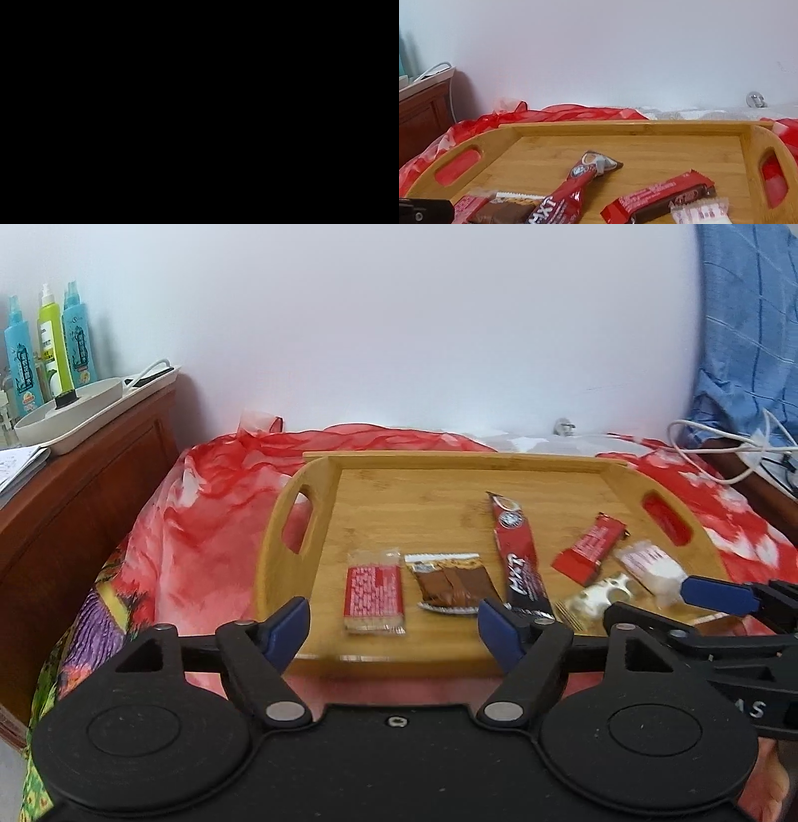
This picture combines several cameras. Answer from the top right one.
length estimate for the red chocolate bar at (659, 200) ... 92 mm
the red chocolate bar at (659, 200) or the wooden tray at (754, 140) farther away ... the wooden tray
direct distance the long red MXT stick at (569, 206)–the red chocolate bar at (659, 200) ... 71 mm
